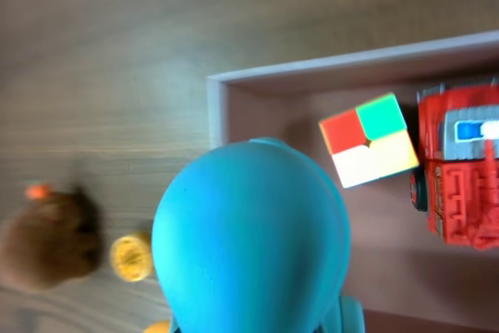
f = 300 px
For a 0.04 metres opening, is the coloured cube at pixel <365, 132> narrow enough? -> No
Which is nearest the camera out of the coloured cube at pixel <365, 132> and the red toy truck at pixel <478, 190>? Tell me briefly. -> The red toy truck, it seems.
